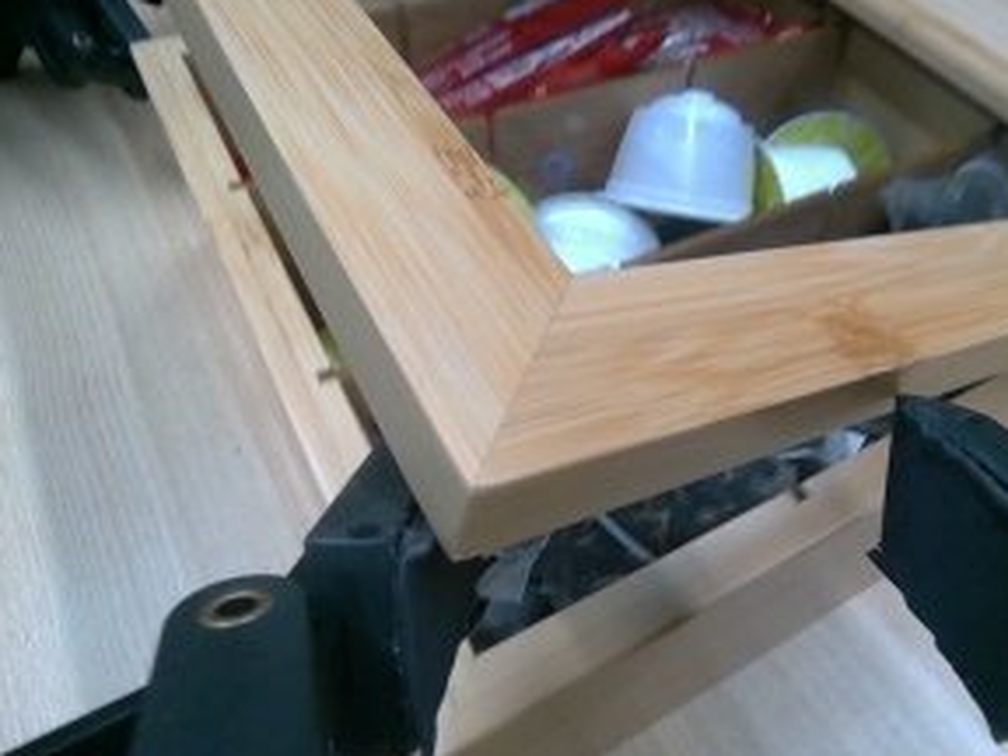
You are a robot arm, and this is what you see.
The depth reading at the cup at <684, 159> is 21.9 cm.
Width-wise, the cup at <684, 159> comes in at 4.1 cm.
